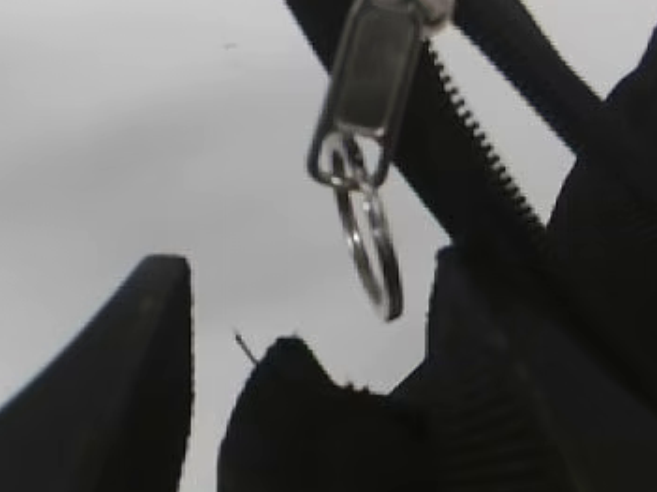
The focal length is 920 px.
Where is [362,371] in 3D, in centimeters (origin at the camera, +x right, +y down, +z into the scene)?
(1.1, 4.1, 31.2)

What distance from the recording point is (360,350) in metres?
0.314

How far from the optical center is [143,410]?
9.4 centimetres

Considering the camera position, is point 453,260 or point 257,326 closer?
point 453,260

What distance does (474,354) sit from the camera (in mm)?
99

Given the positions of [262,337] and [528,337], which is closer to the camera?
[528,337]

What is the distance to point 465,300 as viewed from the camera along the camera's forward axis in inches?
4.09

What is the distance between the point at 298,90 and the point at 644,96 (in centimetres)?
20.4

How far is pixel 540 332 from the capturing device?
9.8cm

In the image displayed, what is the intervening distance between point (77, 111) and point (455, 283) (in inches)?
11.03

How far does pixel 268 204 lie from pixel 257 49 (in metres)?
0.070

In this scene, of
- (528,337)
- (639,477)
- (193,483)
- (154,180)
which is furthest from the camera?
(154,180)

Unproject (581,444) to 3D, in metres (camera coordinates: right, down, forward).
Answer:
(0.021, 0.016, 0.079)

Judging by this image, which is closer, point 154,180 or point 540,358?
point 540,358

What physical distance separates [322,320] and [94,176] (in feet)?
0.341

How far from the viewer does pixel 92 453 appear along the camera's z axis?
77 mm

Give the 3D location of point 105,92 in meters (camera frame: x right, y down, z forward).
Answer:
(-0.089, -0.061, 0.360)

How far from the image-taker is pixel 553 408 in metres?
0.084

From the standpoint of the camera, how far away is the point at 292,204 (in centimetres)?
33.6

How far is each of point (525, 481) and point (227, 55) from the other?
0.995ft

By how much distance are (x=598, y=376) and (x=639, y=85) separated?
9.6 centimetres

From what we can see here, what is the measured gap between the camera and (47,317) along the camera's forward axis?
1.064 ft

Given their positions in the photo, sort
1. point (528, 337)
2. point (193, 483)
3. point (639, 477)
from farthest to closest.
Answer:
point (193, 483)
point (528, 337)
point (639, 477)
